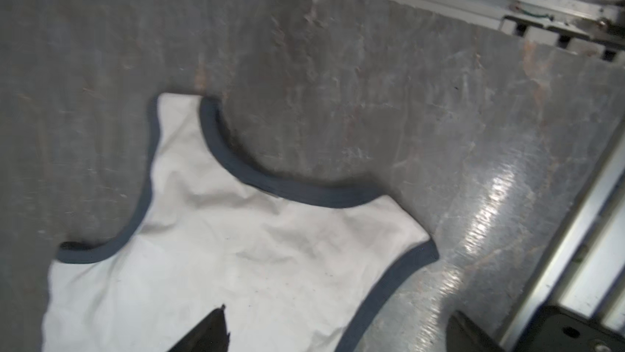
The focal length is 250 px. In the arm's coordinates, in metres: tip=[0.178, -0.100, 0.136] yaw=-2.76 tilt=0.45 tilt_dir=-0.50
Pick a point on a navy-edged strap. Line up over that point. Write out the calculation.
Navy-edged strap: at (423, 255)
Where the gripper would land: (378, 223)
Gap right in the picture ~ 0.039 m
Gap up in the picture ~ -0.022 m
Picture right, in the arm's axes = (cos(yaw), sin(yaw)) = (cos(-2.76), sin(-2.76)) = (-0.928, -0.372)
Picture up, in the arm's axes = (-sin(yaw), cos(yaw)) = (0.372, -0.928)
Move = gap right * picture right + gap up * picture up = 0.039 * (-0.928, -0.372) + (-0.022) * (0.372, -0.928) = (-0.044, 0.006) m
Goal = tip + move = (0.178, -0.100) + (-0.044, 0.006) = (0.134, -0.094) m
Distance to move = sqrt((-0.044)**2 + 0.006**2) = 0.044 m
Lined up already (within 0.02 m)? 0.044 >= 0.02, so no
